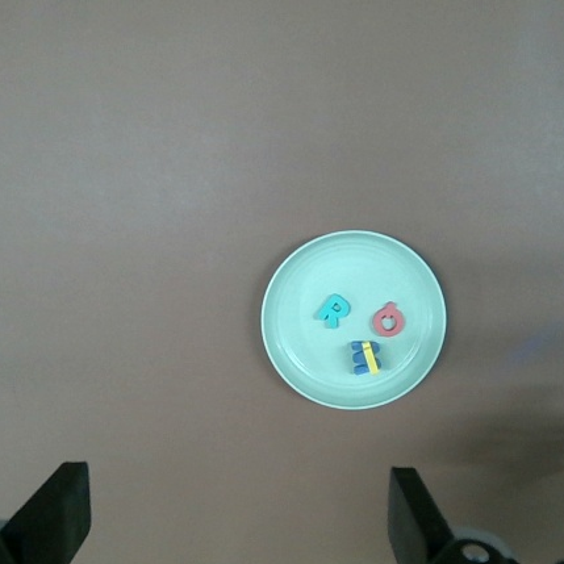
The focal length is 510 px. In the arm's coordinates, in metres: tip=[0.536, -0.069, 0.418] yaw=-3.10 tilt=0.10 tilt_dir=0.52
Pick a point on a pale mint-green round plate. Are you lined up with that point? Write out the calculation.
Pale mint-green round plate: at (366, 267)
Spot straight below the gripper: (297, 304)
Error right in the image ≈ 0.077 m
Error up in the image ≈ 0.042 m
Image right, in the arm's axes = (cos(yaw), sin(yaw)) = (cos(-3.10), sin(-3.10)) = (-0.999, -0.042)
Image up, in the arm's axes = (-sin(yaw), cos(yaw)) = (0.042, -0.999)
Move = error right × image right + error up × image up = 0.077 × (-0.999, -0.042) + 0.042 × (0.042, -0.999) = (-0.075, -0.045) m
New position = tip + move = (0.536, -0.069) + (-0.075, -0.045) = (0.461, -0.114) m
Length of the move = √((-0.075)² + (-0.045)²) = 0.087 m
Lined up (within 0.02 m)? 0.087 ≥ 0.02, so no
